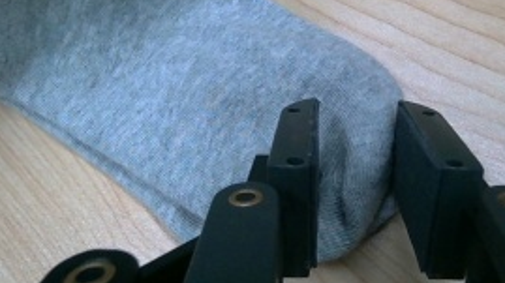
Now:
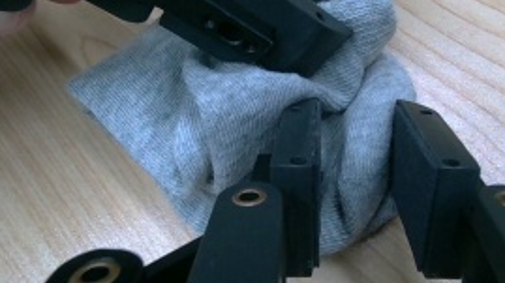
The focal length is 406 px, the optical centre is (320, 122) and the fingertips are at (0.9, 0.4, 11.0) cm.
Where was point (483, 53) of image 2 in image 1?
[373, 14]
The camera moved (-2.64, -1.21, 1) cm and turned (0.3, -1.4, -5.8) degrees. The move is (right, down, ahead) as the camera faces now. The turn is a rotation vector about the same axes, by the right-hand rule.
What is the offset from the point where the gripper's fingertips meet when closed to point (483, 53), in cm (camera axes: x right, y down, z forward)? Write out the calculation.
Same point in image 1: (373, 14)
Lens distortion: small
Corrected for the turn = (373, 14) rotated by (-0.3, 1.4, 5.8) degrees = (394, 22)
Parallax in x = 394 - 483 = -89 px
Pixels from centre = 394 - 320 = 74 px
Depth = (focal length * move right - pixels from centre * move ahead) / parallax = (406 * (-2.64) - 74 * 1) / (-89) = (-1071.84 - 74) / (-89) = -1145.84 / (-89) = 12.9 cm
Right of the camera = (x - centre x) * depth / focal length = (483 - 320) * 12.9 / 406 = 5.2 cm
Down from the camera = (y - centre y) * depth / focal length = (53 - 122) * 12.9 / 406 = -2.2 cm
From the fingertips = (right, down, depth) - fingertips = (5.2, -2.2, 12.9) - (0.9, 0.4, 11.0) = (4.3, -2.6, 1.9) cm
Would closing now pinch that exact spot? no
